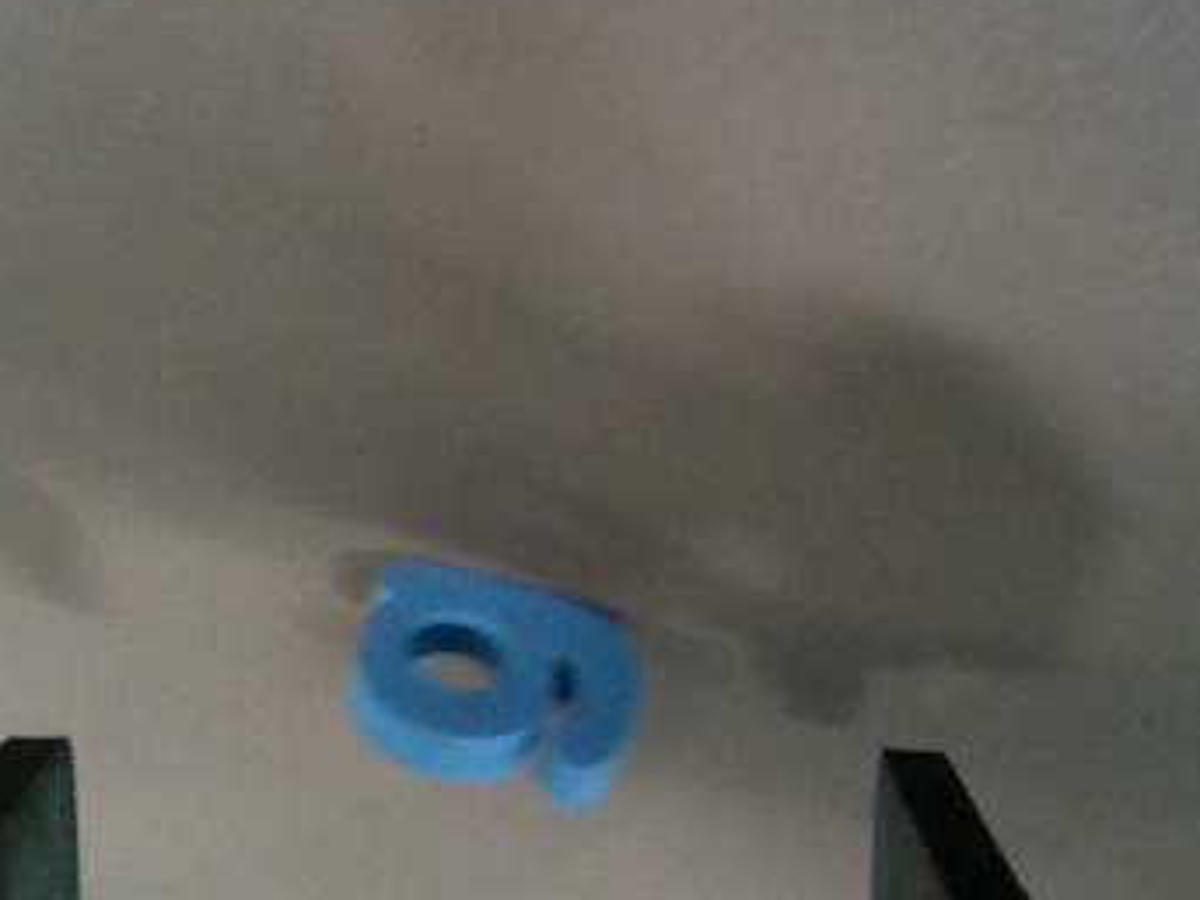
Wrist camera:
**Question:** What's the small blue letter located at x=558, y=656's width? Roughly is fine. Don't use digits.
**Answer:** One inch.

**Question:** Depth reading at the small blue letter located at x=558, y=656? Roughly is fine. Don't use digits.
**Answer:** Six inches.

